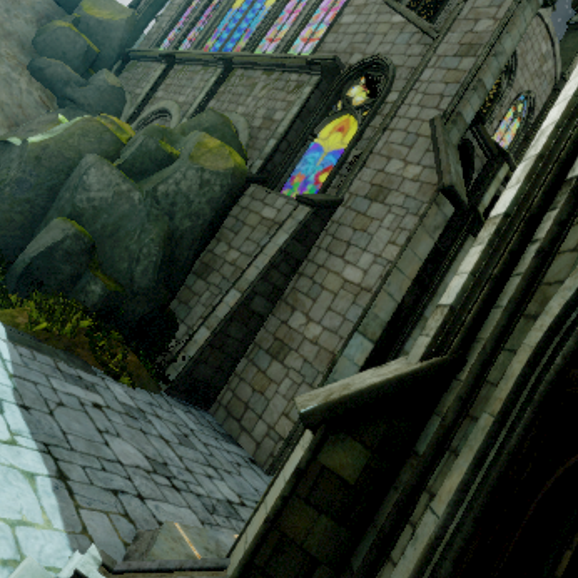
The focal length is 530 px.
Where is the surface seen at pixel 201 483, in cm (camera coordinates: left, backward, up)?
(145, -906, -306)

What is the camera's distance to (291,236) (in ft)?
44.3

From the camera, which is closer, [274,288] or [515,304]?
[515,304]

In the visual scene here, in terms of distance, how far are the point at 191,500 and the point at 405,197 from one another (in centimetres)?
837

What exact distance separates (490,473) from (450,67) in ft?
42.4

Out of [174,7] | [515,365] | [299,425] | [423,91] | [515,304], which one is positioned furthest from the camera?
[174,7]

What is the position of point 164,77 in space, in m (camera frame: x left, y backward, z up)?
(5.88, -23.67, 9.98)

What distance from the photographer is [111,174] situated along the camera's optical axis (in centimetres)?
1352

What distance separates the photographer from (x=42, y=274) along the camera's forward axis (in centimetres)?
1228

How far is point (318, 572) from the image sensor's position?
470 cm

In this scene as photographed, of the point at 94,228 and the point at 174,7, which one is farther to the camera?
the point at 174,7

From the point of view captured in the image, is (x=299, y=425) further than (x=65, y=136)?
No

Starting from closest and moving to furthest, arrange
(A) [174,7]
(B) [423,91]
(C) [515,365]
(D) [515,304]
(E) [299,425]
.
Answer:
(C) [515,365]
(D) [515,304]
(E) [299,425]
(B) [423,91]
(A) [174,7]

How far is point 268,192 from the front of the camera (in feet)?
50.7

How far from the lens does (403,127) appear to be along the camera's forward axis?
554 inches

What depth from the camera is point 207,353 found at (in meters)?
13.2

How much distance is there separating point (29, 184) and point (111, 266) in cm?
410

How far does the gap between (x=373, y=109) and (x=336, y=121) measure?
3.27 meters

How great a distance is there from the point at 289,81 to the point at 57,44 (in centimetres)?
1343

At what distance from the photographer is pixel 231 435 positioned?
1317 cm

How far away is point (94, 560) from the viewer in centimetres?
491

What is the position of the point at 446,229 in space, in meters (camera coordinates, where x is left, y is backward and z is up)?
(-5.49, -19.14, 2.20)

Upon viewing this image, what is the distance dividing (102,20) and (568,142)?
2761cm
